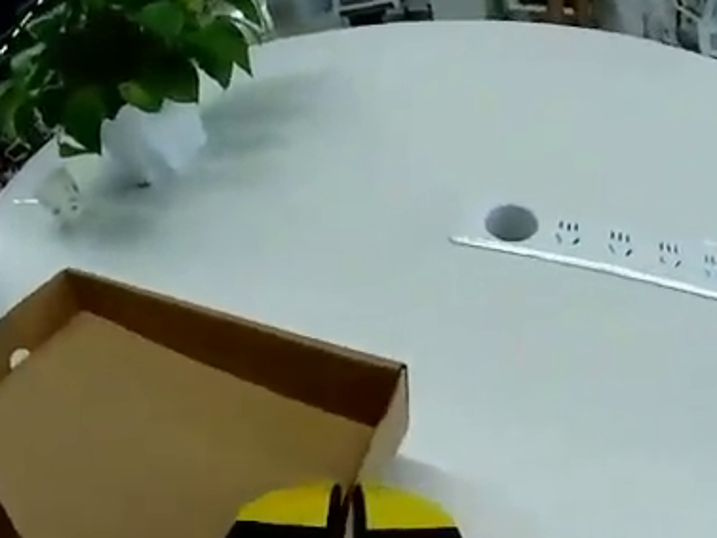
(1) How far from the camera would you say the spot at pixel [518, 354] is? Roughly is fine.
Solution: approx. 226 millimetres
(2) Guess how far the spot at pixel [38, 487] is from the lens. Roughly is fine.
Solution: approx. 145 millimetres
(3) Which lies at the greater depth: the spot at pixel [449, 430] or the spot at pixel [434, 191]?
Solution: the spot at pixel [434, 191]
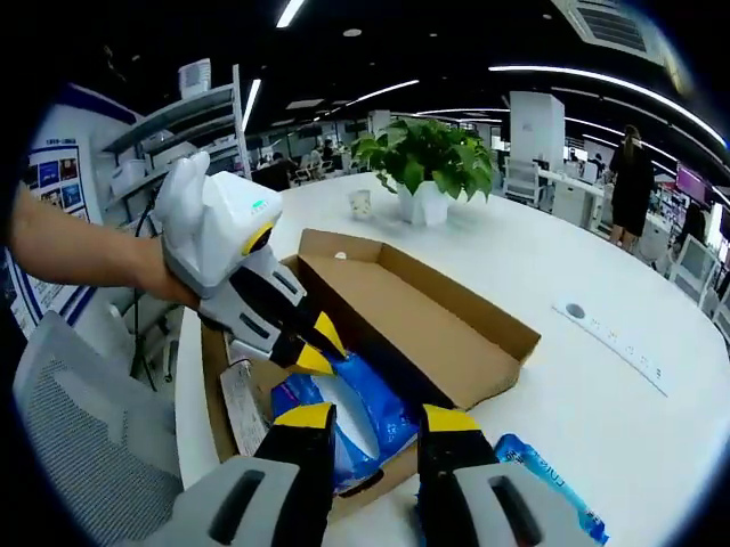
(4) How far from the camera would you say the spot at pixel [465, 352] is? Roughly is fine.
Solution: approx. 215 millimetres
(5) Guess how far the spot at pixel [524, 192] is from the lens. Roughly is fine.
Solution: approx. 2424 millimetres
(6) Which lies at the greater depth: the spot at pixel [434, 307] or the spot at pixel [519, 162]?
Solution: the spot at pixel [519, 162]
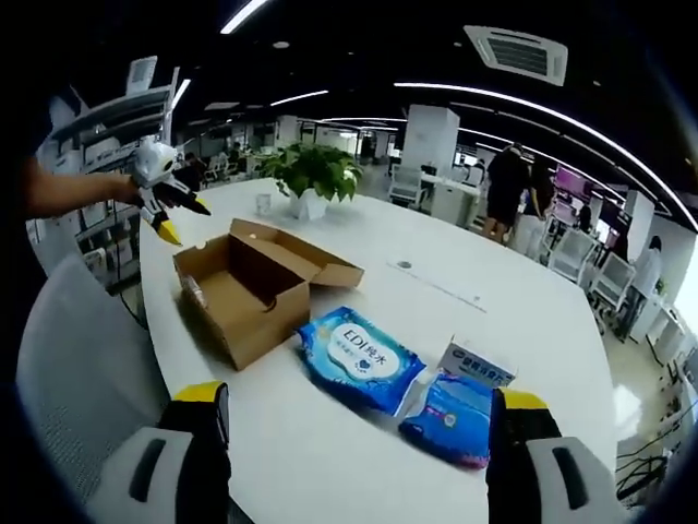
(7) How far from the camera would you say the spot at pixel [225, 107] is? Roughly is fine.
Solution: approx. 4171 millimetres
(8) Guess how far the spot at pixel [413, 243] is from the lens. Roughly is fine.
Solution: approx. 764 millimetres
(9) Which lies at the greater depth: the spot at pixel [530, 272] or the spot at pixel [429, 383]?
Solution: the spot at pixel [530, 272]
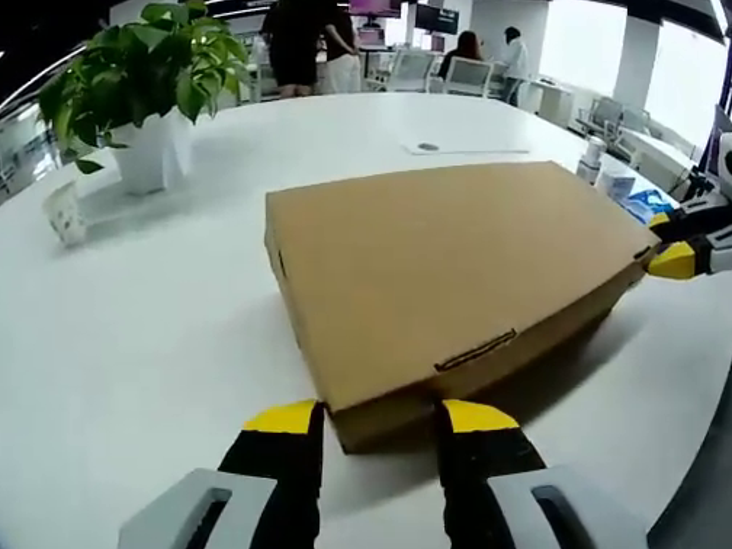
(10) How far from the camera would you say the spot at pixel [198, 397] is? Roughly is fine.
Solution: approx. 182 millimetres
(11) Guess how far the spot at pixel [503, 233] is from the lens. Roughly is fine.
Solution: approx. 166 millimetres
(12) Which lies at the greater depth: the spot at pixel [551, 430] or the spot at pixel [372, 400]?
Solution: the spot at pixel [551, 430]
